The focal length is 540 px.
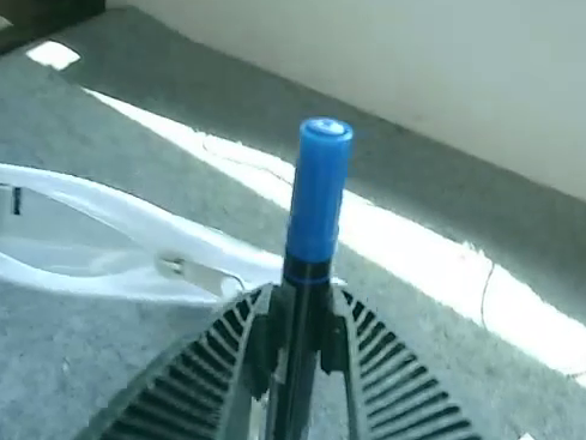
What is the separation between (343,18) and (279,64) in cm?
11.9

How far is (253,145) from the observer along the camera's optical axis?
0.557 m

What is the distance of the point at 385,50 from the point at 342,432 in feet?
1.182

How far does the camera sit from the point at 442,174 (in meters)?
0.521

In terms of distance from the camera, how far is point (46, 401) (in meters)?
0.376

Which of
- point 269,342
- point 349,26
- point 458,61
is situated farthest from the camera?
point 349,26

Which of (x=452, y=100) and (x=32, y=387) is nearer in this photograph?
(x=32, y=387)

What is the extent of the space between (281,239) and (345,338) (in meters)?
0.357

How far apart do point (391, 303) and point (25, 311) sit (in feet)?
0.906

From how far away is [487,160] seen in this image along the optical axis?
533mm

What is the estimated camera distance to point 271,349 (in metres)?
0.121

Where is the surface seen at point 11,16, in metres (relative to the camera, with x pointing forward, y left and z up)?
(0.696, 0.352, 0.256)

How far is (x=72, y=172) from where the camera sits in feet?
1.752

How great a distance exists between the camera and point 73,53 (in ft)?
2.258

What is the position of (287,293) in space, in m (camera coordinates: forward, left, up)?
(0.121, 0.001, -0.016)

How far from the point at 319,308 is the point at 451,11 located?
1.371 ft

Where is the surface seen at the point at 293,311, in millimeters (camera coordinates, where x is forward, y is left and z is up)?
(122, 0, -20)

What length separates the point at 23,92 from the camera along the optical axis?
2.065 ft

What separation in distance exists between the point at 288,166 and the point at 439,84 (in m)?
0.169

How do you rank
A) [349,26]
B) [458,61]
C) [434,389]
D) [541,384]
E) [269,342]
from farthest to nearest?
[349,26] → [458,61] → [541,384] → [269,342] → [434,389]

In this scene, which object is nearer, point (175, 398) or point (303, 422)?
point (175, 398)

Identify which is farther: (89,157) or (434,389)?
(89,157)

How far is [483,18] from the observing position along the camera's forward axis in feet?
1.470
